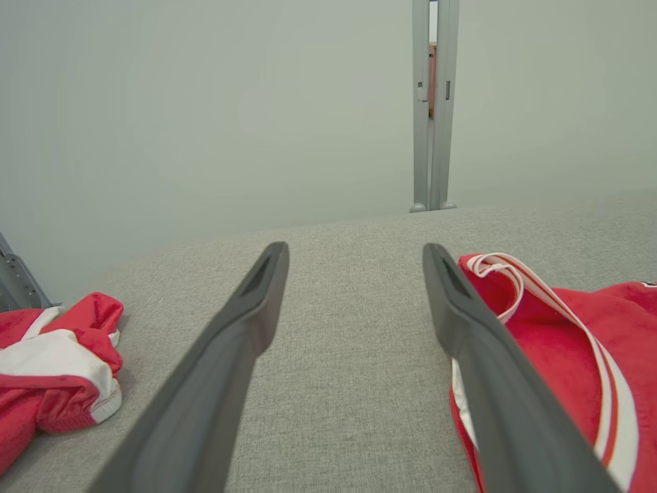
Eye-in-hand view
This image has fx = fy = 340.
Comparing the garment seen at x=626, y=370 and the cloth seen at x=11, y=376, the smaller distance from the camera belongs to the garment.
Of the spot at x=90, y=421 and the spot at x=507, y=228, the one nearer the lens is the spot at x=90, y=421.
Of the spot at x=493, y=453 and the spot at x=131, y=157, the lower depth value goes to the spot at x=493, y=453.
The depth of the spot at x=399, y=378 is 235 mm.
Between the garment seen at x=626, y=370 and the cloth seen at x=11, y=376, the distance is 383 mm.
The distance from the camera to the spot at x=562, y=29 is 575 mm.
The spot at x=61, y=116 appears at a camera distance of 664 mm.
